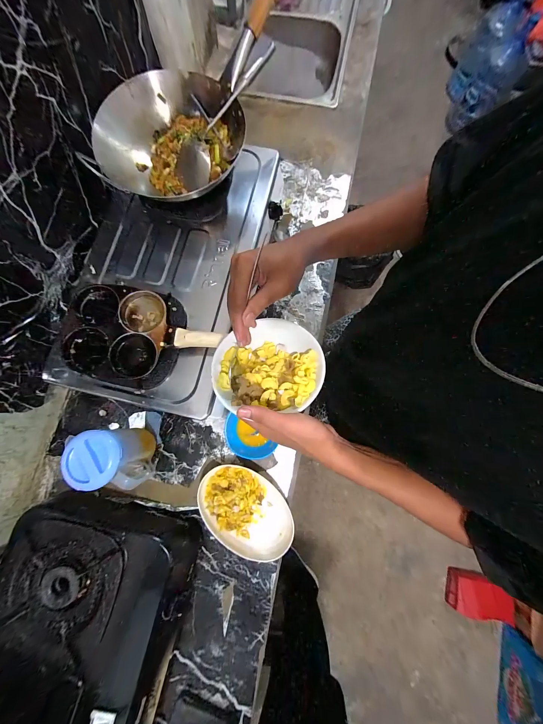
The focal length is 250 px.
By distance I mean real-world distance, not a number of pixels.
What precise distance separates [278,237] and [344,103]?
54.0 cm

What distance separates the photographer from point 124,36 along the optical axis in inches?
23.38

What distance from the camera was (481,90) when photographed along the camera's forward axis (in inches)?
65.36

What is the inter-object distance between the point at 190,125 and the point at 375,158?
5.143ft

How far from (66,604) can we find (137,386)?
1.388 feet

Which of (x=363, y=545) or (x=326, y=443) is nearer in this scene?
(x=326, y=443)

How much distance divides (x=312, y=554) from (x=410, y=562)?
523 millimetres

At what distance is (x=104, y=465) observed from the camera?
0.45 m

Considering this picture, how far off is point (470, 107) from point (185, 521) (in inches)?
111.27

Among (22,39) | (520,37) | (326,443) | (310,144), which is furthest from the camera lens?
(520,37)

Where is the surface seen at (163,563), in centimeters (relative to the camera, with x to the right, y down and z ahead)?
(-22.2, 41.2, 51.5)

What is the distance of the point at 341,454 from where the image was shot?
30.2cm

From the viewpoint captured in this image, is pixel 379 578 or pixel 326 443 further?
pixel 379 578

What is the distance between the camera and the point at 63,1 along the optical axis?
46.3 centimetres

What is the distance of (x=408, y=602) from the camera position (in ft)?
4.55

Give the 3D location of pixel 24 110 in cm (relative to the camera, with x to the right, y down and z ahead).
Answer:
(-43.1, -43.9, 43.9)

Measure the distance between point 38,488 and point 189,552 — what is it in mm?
409

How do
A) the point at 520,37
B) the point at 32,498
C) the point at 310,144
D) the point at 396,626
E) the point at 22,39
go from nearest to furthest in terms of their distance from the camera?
the point at 22,39, the point at 32,498, the point at 310,144, the point at 396,626, the point at 520,37

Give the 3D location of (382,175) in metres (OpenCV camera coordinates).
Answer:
(0.761, -1.277, 1.726)

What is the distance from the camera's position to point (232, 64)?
20.99 inches

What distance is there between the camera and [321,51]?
3.180ft

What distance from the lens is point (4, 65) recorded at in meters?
0.40

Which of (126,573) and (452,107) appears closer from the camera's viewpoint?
(126,573)
